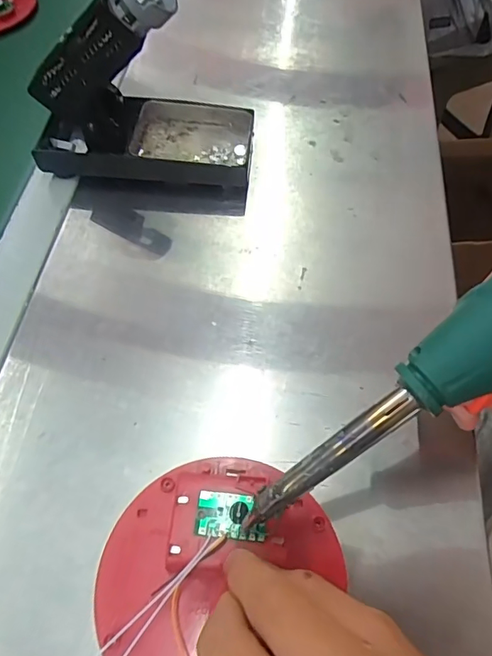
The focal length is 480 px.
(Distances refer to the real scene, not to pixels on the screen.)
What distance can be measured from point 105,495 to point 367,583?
43.0 cm

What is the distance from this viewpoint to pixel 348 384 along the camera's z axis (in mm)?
304

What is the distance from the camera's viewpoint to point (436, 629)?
0.536 meters

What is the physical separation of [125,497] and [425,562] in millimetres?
457

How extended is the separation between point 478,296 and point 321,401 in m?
0.129

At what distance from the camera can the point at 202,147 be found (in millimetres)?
405

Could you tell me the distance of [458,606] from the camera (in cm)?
54.5

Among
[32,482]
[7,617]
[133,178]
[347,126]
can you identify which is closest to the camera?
[7,617]

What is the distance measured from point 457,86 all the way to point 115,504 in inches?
45.51

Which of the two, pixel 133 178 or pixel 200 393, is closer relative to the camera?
pixel 200 393

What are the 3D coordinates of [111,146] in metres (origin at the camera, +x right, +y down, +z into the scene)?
(-0.111, -0.150, 0.405)

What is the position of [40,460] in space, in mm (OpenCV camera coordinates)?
(-117, 76, 280)

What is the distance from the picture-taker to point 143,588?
240mm

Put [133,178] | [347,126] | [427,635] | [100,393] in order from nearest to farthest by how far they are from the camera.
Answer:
1. [100,393]
2. [133,178]
3. [347,126]
4. [427,635]

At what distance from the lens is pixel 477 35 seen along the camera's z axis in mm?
891

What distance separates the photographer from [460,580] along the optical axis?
0.557m

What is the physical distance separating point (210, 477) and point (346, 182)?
264 millimetres

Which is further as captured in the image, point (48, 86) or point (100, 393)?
point (48, 86)

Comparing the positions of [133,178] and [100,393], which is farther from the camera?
[133,178]

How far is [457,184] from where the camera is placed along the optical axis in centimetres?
107.5

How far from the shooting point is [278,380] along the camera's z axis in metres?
0.303

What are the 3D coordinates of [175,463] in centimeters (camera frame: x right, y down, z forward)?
(-4.0, 7.7, 27.7)

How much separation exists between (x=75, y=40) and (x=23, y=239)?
0.467 feet
